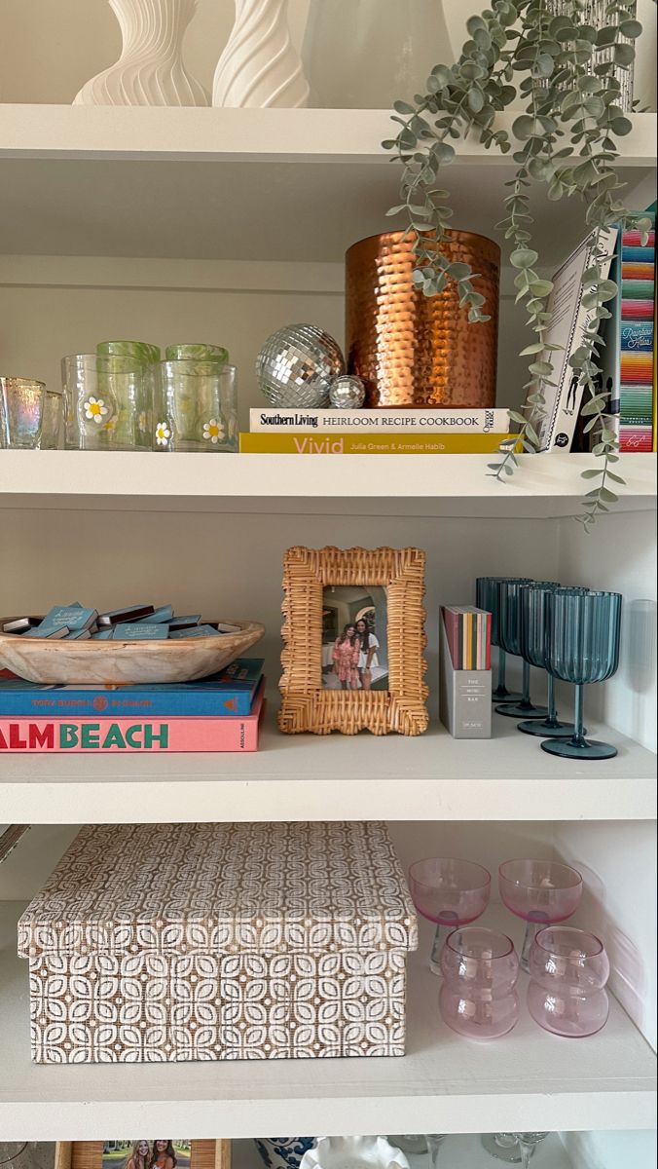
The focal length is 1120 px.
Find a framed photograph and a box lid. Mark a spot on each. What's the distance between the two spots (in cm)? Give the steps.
Framed photograph: pixel (354, 642), depth ≈ 112.7 cm
Box lid: pixel (222, 892), depth ≈ 108.4 cm
Gap across the image ≈ 27.2 cm
Depth gap = 112.7 - 108.4 = 4.3 cm
Distance = sqrt(gap across the image^2 + depth gap^2) = sqrt(27.2^2 + 4.3^2) = 27.5 cm
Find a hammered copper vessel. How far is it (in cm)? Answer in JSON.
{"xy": [420, 325], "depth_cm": 106.4}
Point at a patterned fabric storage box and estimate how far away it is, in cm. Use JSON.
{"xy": [219, 946], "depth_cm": 103.9}
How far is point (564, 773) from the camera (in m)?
1.01
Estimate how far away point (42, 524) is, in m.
1.31
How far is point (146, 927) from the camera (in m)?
1.04
